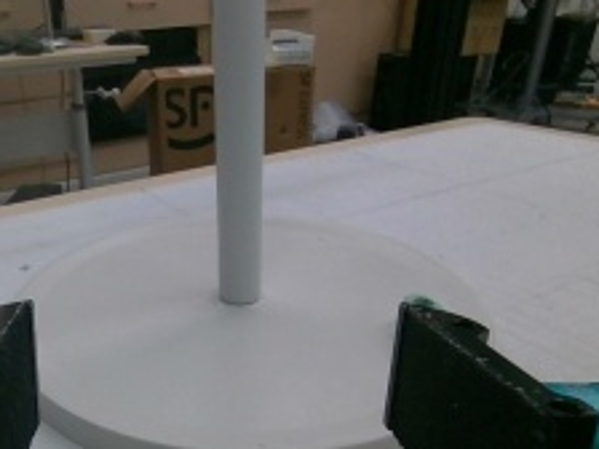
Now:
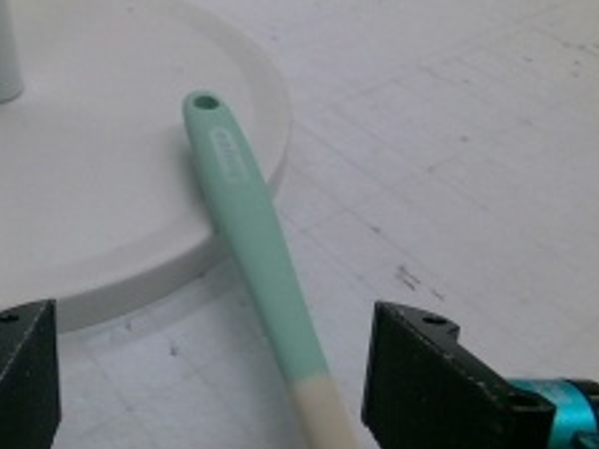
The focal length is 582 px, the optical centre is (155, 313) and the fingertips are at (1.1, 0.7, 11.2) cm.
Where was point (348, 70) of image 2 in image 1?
[515, 280]
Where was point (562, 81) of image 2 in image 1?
out of view
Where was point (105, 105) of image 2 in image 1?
[328, 307]
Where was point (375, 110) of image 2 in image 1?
[552, 310]
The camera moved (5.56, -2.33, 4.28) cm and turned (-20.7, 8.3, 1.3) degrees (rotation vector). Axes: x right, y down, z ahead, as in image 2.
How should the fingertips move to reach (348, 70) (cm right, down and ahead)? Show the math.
In image 1: (515, 280)
Lens distortion: small
Corrected for the turn = (515, 280) rotated by (20.7, -8.3, -1.3) degrees = (430, 58)
Parallax in x = 430 - 348 = 82 px
Pixels from centre = 430 - 155 = 275 px
Depth = (focal length * move right - pixels from centre * move ahead) / parallax = (582 * 5.56 - 275 * 4.28) / 82 = (3235.92 - 1177) / 82 = 2058.92 / 82 = 25.1 cm
Right of the camera = (x - centre x) * depth / focal length = (348 - 155) * 25.1 / 582 = 8.3 cm
Down from the camera = (y - centre y) * depth / focal length = (70 - 313) * 25.1 / 582 = -10.5 cm
Offset = (right, down, depth) - fingertips = (8.3, -10.5, 25.1) - (1.1, 0.7, 11.2) = (7.2, -11.2, 13.9) cm
Between the fingers? no
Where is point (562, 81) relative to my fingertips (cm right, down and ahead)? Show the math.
In image 1: out of view, so can't triangulate
Estimated depth: about 24.7 cm
Right of the camera: about 17.5 cm
Down from the camera: about -10.0 cm
Offset = (right, down, depth) - fingertips = (17.5, -10.0, 24.7) - (1.1, 0.7, 11.2) = (16.4, -10.7, 13.5) cm
Between the fingers? no
